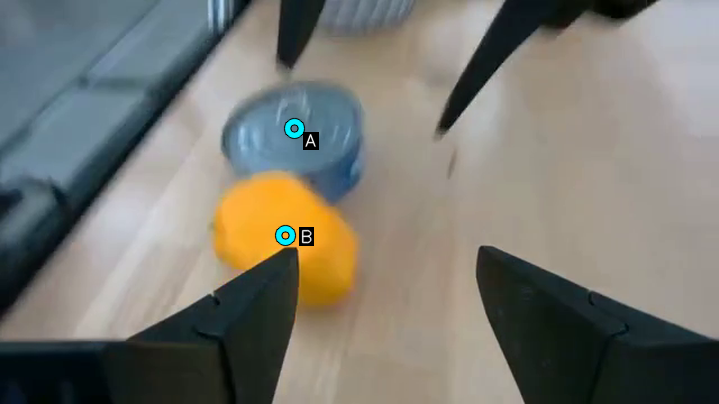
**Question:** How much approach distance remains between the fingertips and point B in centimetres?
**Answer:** 4.3 centimetres.

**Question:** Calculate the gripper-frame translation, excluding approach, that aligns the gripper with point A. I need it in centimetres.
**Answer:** Translate 4.9 centimetres to the left and 1.8 centimetres up.

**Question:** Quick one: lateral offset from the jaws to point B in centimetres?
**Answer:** It comes to 4.1 centimetres to the left.

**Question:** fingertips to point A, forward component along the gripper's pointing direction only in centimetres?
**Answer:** Around 12.7 centimetres forward.

